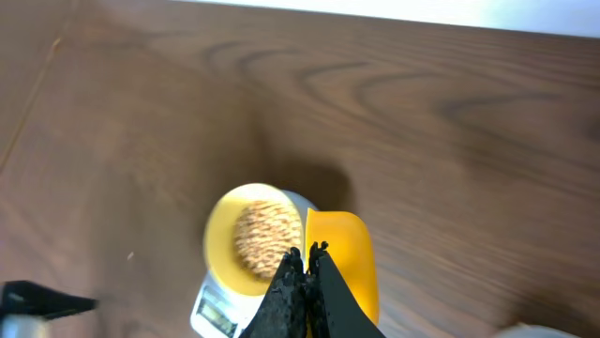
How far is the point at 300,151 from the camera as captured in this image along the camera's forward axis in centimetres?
42.0

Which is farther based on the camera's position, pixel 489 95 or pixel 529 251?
pixel 489 95

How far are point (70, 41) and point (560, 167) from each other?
0.987 meters

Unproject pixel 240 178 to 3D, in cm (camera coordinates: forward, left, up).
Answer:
(45.2, 8.4, -1.7)

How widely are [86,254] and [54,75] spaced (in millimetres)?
477

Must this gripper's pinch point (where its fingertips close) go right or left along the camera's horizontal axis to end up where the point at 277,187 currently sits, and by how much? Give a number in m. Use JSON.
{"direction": "left", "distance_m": 0.026}

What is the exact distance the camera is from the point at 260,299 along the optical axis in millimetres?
312

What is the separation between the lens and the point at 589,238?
279mm

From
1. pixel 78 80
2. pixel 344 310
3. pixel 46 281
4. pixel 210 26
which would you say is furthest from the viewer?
pixel 78 80

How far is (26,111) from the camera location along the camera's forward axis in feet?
2.494

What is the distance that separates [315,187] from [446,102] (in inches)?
7.39

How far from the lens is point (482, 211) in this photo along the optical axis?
0.318 meters

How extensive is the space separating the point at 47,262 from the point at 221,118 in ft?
1.576

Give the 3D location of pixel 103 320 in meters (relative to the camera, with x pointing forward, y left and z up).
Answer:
(0.511, 0.328, -0.260)

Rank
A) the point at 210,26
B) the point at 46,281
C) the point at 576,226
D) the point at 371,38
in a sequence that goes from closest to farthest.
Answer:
the point at 576,226
the point at 371,38
the point at 210,26
the point at 46,281

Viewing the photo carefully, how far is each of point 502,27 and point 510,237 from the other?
9.22 inches

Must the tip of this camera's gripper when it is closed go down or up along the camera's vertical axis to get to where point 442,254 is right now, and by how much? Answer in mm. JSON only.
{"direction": "down", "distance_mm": 59}

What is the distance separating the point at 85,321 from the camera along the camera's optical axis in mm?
529

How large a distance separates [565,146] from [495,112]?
0.235 feet

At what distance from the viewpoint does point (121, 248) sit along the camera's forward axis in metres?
0.527

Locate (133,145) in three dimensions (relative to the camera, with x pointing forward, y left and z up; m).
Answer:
(0.568, 0.307, 0.042)

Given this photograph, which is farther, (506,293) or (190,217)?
(190,217)

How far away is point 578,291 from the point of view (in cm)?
27.4

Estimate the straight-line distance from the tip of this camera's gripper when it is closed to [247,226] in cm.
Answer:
28.4

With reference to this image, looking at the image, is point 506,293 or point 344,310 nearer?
point 344,310

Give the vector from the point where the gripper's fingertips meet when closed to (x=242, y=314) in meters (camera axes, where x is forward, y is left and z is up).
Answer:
(0.289, 0.069, -0.152)

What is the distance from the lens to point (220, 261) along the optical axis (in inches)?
14.13
